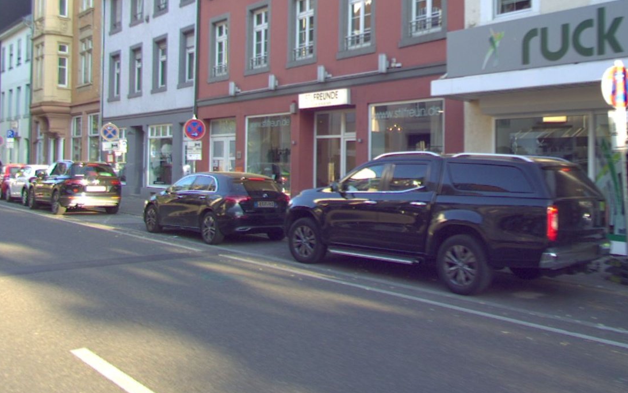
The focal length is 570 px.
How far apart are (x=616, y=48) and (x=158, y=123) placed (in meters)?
18.9

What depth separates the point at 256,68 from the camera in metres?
18.5

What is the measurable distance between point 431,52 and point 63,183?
463 inches

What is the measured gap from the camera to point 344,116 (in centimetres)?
1783

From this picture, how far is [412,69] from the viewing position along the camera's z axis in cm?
1296

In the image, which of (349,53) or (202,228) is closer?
(202,228)

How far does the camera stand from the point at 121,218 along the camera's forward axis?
18363 mm

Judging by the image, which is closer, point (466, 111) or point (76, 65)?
point (466, 111)

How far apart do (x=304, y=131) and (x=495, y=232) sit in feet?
34.3

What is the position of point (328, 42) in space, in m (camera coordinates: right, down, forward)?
(0.41, -4.07, 15.37)

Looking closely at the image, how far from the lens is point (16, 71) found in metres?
40.7

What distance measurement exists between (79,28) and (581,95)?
92.1ft

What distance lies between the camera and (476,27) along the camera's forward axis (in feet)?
38.0

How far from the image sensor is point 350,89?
14697 millimetres

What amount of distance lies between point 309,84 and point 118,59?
579 inches

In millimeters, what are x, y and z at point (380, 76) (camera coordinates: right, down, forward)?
(1630, -2844, 13760)

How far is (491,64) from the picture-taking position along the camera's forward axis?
9.99m

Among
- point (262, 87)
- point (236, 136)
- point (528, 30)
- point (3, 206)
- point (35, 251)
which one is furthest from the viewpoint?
point (3, 206)

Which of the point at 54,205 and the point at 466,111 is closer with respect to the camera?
the point at 466,111

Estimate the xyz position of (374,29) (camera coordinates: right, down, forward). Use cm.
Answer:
(151, -405, 1399)

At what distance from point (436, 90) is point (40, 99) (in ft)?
88.3

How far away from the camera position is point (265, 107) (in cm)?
1776

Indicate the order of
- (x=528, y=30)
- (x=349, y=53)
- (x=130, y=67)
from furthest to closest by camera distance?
(x=130, y=67) > (x=349, y=53) > (x=528, y=30)
